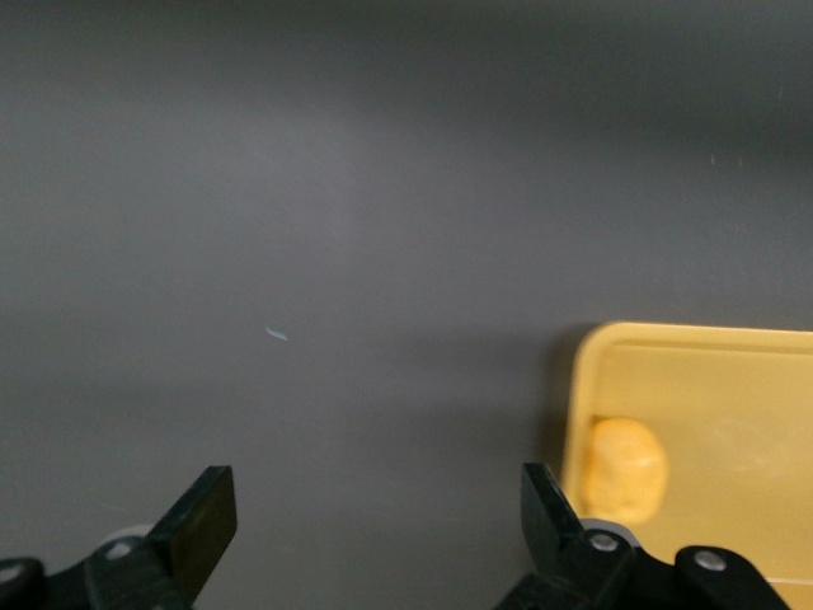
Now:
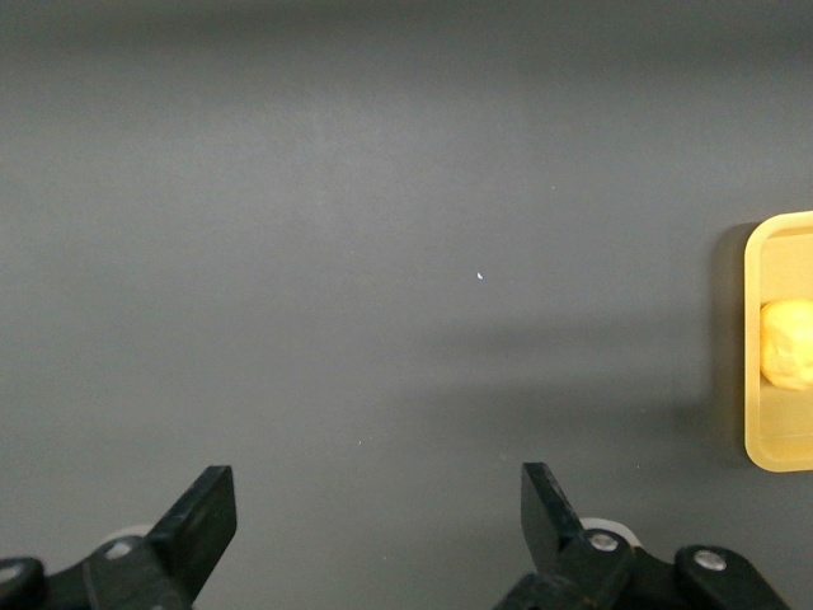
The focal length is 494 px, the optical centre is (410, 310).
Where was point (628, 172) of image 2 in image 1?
[463, 242]
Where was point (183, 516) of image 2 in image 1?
on the gripper
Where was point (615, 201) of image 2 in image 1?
[445, 274]
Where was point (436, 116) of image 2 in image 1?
[246, 142]
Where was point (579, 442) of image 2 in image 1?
[377, 546]
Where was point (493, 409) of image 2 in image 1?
[280, 494]
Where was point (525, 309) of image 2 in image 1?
[328, 383]
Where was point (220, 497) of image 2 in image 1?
on the gripper
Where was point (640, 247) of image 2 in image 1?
[469, 331]
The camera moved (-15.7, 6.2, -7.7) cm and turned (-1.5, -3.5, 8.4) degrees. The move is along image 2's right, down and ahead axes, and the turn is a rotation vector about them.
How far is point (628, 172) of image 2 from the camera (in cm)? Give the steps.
In image 1: (463, 242)
Lens distortion: small
Without the rotation = (463, 242) rotated by (1.5, 3.5, -8.4) degrees = (482, 219)
Shift in x = 482 − 628 = -146 px
Pixels from centre = 482 − 410 = 72 px
Depth = (focal length × move right − pixels from centre × move ahead) ÷ shift = (494 × (-15.7) − 72 × (-7.7)) ÷ (-146) = (-7755.8 − (-554.4)) ÷ (-146) = -7201.4 ÷ (-146) = 49.3 cm
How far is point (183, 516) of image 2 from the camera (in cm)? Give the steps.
In image 1: it moves with the camera, so can't triangulate
Depth by eye ≈ 12.0 cm
